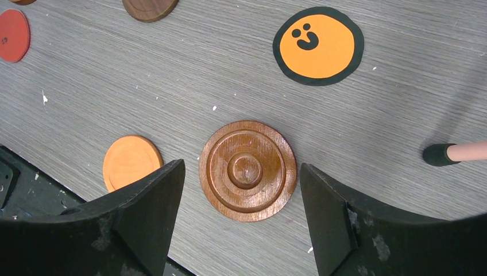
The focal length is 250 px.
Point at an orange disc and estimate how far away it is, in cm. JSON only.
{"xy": [132, 160], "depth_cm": 31.3}
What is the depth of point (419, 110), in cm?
23.1
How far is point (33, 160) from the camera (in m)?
0.374
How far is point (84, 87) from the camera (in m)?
0.348
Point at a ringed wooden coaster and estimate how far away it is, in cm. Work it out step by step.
Location: (247, 161)
Endpoints: (248, 121), (248, 221)
Size in the image = 221 − 121 = 100 px
Actual size ≈ 10.7 cm
Distance = focal length × actual size / size in the image = 250 × 10.7 / 100 = 26.8 cm
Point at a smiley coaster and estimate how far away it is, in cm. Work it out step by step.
Location: (319, 39)
Endpoints: (283, 72), (353, 22)
Size in the image = √((353 − 283)² + (72 − 22)²) = 86 px
Actual size ≈ 8.4 cm
Distance = focal length × actual size / size in the image = 250 × 8.4 / 86 = 24.4 cm
